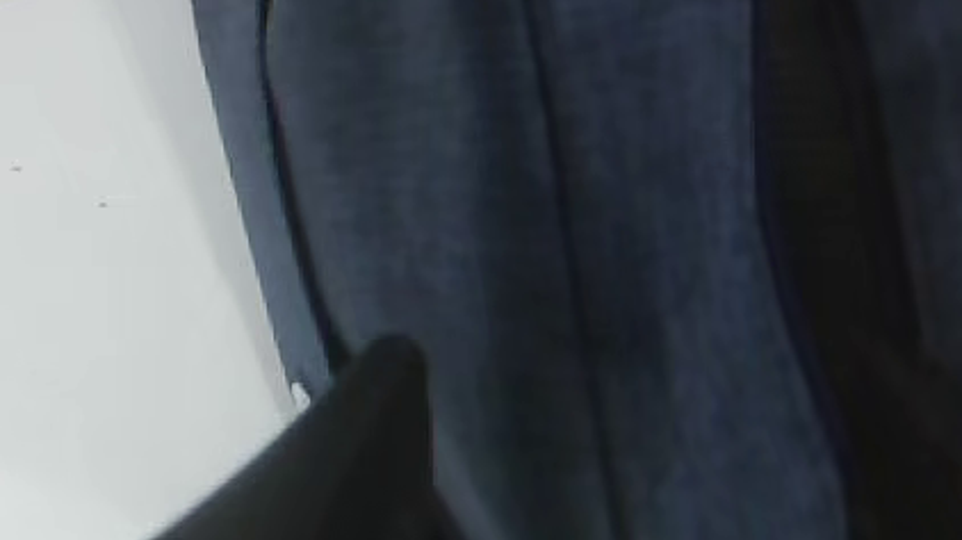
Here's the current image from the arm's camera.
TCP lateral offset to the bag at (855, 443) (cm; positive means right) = 2.1
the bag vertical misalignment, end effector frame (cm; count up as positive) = 0.6
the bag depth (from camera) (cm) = 11.1
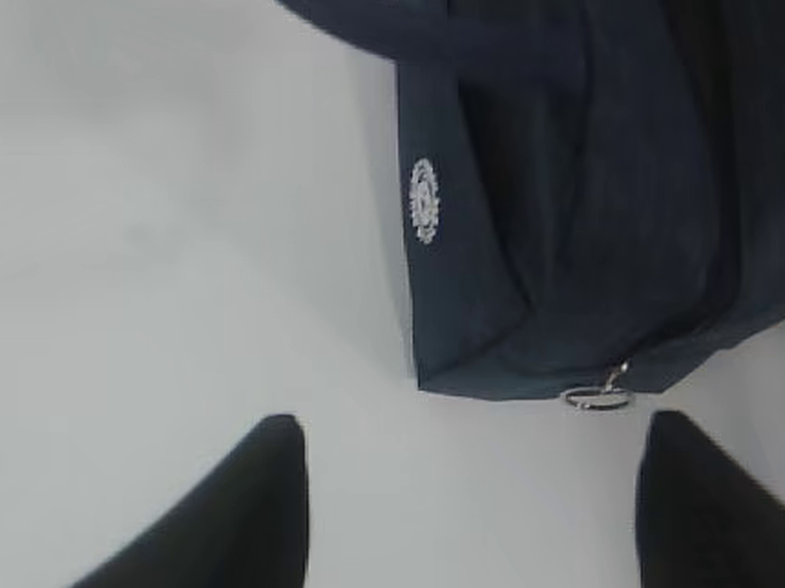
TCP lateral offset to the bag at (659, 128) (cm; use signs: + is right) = 5.6
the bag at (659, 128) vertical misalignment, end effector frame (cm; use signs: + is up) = 1.1
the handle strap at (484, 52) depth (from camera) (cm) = 26.5
